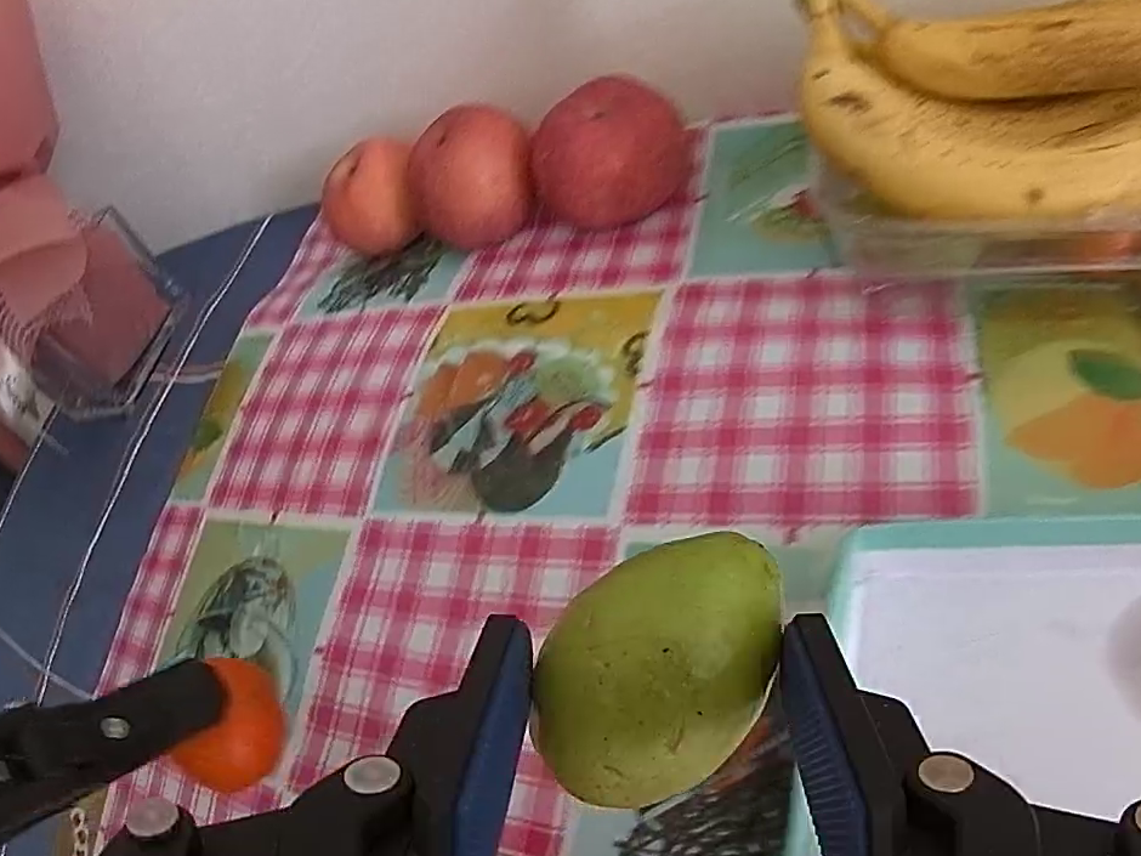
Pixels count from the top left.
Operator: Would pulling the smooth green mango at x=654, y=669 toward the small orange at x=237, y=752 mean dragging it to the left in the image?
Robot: Yes.
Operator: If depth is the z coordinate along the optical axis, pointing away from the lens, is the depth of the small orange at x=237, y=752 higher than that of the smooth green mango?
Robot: Yes.
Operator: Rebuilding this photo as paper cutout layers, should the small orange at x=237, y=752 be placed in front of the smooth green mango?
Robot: No.
